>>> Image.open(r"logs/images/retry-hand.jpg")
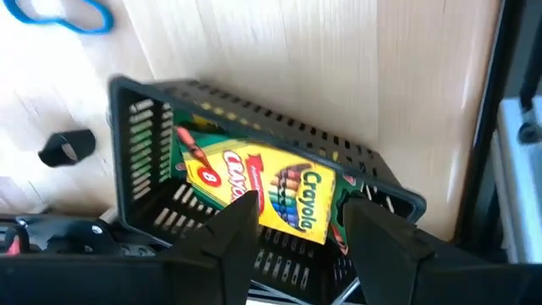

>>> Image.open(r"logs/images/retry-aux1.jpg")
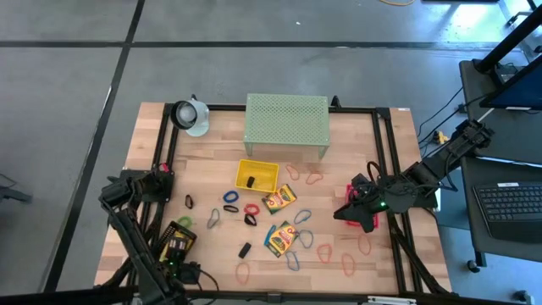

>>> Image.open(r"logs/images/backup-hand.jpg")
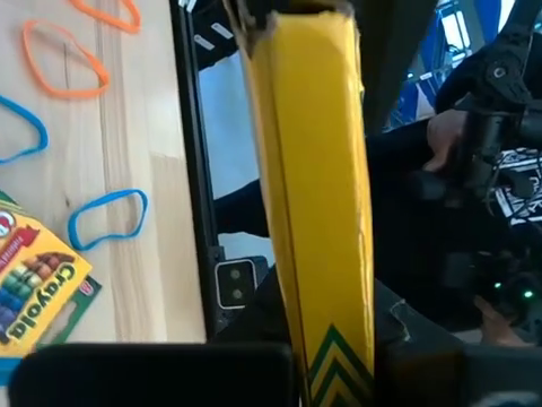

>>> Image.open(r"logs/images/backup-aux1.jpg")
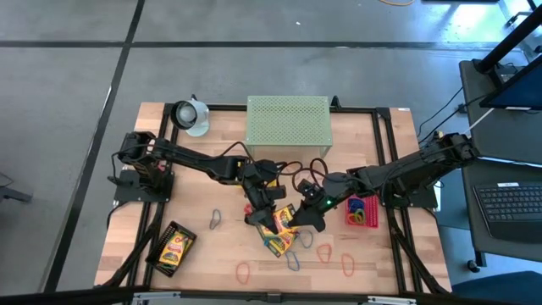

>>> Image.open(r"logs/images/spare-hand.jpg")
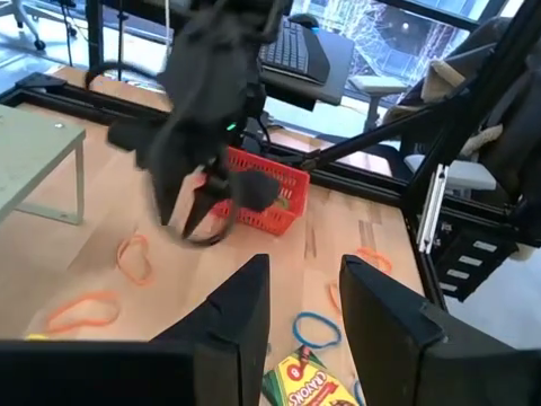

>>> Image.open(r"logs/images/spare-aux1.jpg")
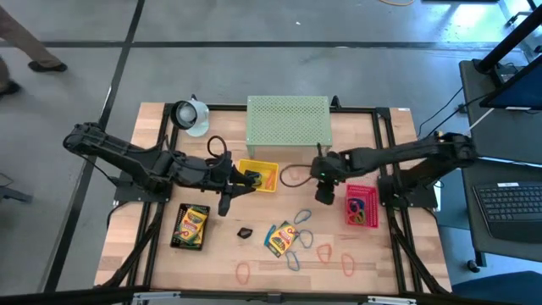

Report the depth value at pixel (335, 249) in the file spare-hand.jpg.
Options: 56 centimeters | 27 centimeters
56 centimeters
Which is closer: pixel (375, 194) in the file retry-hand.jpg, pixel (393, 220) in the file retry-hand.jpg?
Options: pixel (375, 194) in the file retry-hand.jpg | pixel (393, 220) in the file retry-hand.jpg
pixel (393, 220) in the file retry-hand.jpg
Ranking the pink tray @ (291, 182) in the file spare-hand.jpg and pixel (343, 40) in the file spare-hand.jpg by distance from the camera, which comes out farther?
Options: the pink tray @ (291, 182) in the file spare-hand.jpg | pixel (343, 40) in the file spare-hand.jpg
pixel (343, 40) in the file spare-hand.jpg
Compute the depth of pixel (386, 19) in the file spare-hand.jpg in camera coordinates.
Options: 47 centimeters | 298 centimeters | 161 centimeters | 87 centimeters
298 centimeters
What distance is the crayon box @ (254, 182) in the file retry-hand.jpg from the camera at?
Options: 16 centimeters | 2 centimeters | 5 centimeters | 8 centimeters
16 centimeters
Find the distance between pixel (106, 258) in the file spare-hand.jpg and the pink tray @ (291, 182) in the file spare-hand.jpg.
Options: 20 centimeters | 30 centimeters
30 centimeters
